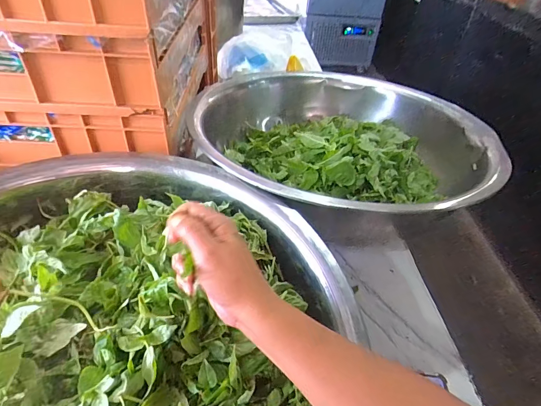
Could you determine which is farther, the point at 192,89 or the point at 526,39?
the point at 526,39

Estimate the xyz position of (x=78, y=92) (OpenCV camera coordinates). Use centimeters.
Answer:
(-28.9, -16.7, 51.8)

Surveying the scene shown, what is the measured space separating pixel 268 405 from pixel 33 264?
0.305 meters

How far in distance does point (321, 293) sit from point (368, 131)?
1.906 feet

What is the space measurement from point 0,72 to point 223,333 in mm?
497

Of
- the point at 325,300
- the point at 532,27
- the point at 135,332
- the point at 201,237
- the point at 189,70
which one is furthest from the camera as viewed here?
the point at 532,27

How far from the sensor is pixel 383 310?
0.571m

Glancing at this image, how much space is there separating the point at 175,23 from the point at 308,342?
62.1cm

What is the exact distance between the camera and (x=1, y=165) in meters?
0.597

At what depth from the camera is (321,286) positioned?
418 millimetres

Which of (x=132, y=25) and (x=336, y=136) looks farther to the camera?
(x=336, y=136)

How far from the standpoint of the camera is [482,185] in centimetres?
60.7

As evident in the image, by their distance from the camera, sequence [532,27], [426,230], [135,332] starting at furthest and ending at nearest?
1. [532,27]
2. [426,230]
3. [135,332]

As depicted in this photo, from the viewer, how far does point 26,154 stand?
23.38 inches

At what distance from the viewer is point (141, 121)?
54.4 centimetres

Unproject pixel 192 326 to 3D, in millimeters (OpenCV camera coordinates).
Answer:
(-77, 123, 339)

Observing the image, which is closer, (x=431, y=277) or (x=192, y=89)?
(x=431, y=277)

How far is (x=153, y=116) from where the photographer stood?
537 millimetres

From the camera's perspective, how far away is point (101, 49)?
1.534 feet

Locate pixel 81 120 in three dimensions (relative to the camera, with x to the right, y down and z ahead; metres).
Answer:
(-0.302, -0.131, 0.548)

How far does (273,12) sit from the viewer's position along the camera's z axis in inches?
82.53

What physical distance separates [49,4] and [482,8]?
2.228 m

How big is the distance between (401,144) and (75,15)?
2.397ft
